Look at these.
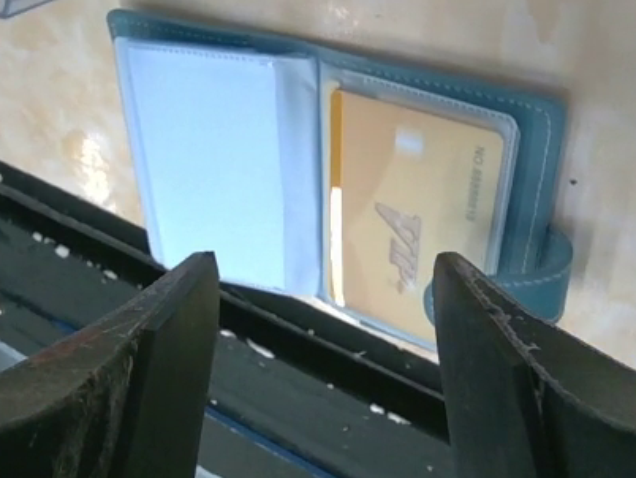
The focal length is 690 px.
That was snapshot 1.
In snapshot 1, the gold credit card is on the right.
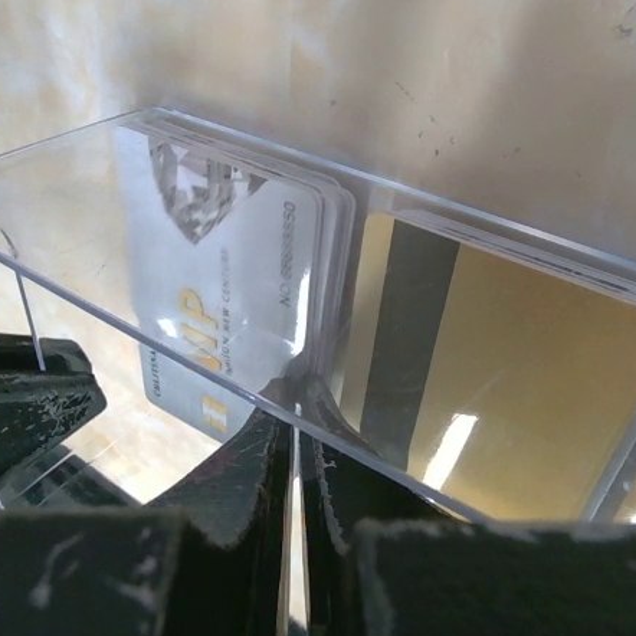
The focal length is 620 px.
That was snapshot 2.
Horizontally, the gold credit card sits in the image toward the right.
